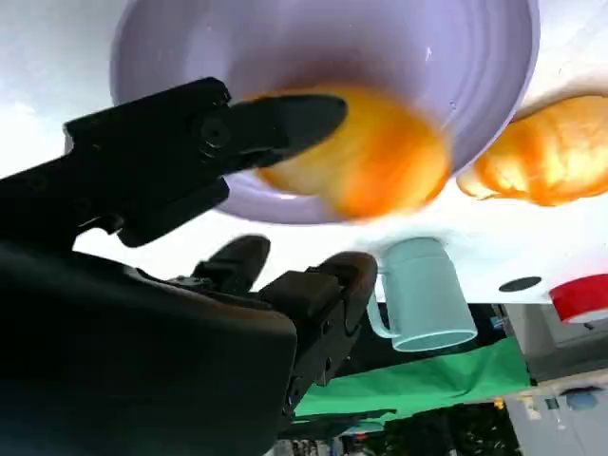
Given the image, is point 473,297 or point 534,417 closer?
point 473,297

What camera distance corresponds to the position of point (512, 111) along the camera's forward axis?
0.607 ft

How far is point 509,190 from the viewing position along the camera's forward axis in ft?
0.792

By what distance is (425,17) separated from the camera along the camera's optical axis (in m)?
0.162

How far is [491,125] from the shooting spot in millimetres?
199

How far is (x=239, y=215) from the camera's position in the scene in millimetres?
250

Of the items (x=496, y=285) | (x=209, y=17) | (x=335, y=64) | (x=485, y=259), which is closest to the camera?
(x=209, y=17)

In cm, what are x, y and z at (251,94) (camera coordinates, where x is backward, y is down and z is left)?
(-19.2, -7.1, 2.7)

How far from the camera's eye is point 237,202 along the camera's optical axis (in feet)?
0.815

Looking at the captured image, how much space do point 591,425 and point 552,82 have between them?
7.669 feet

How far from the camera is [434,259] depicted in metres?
0.356

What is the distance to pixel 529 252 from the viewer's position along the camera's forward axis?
428 millimetres

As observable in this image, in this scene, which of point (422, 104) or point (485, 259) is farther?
point (485, 259)

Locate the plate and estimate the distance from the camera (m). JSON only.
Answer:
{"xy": [380, 48], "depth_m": 0.176}

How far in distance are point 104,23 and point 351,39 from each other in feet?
0.353

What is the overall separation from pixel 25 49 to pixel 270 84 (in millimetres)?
109

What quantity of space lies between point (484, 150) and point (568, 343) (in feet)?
7.318

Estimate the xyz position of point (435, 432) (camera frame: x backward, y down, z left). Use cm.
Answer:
(-196.3, 107.2, -69.9)
